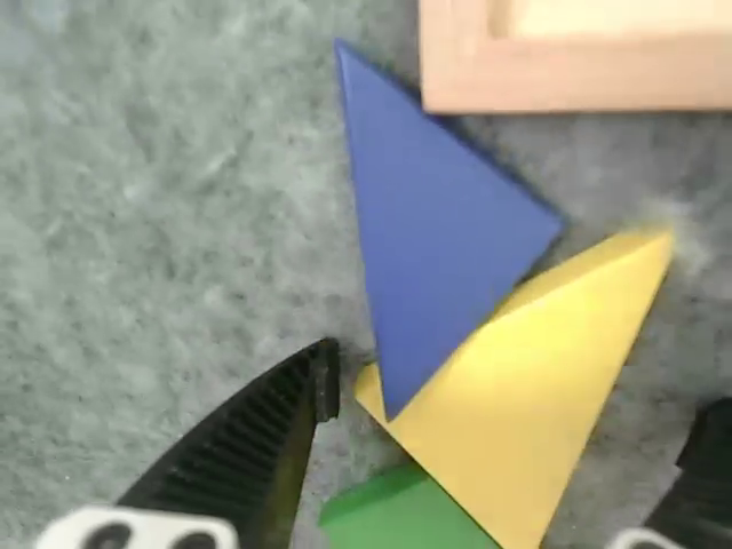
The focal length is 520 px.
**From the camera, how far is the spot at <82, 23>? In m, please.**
From where the picture was taken, the spot at <82, 23> is about 0.091 m away.

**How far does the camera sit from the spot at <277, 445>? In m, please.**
From the viewpoint of this photo, the spot at <277, 445> is 0.093 m away.

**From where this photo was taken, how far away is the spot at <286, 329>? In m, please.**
The distance between the lens and the spot at <286, 329> is 0.118 m.

